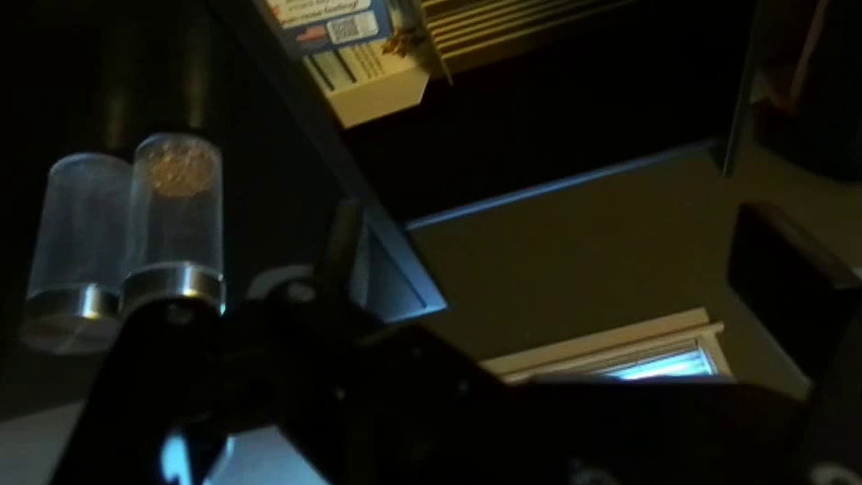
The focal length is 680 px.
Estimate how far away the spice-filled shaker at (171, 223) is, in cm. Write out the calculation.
Real size ≈ 4.1 cm
Opposite edges: (132, 223), (222, 223)
Size in pixels = 222 − 132 = 90 px
Depth = focal length × real size / size in pixels = 680 × 4.1 / 90 = 31.0 cm
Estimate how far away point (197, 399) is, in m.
0.10
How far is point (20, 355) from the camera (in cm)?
50.9
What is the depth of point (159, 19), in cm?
28.4
